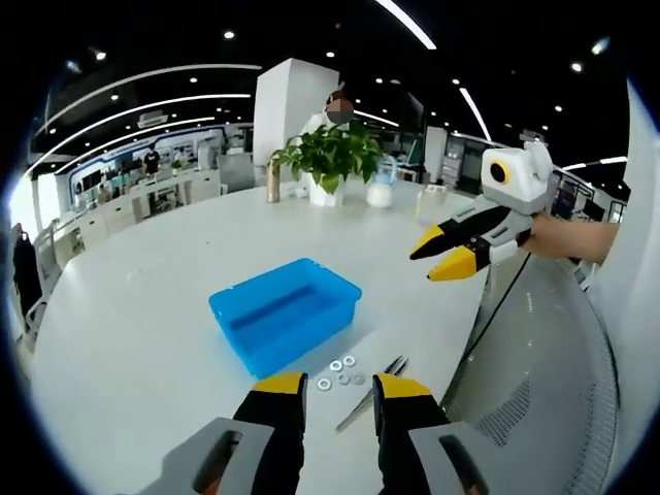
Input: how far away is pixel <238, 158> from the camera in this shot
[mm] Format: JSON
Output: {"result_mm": 2114}
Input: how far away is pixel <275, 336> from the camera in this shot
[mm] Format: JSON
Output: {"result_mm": 264}
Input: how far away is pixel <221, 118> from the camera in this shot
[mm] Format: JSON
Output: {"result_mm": 3528}
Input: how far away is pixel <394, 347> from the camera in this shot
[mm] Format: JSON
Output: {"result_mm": 266}
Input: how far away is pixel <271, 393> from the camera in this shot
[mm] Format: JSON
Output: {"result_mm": 81}
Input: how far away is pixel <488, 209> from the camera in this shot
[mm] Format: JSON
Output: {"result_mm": 207}
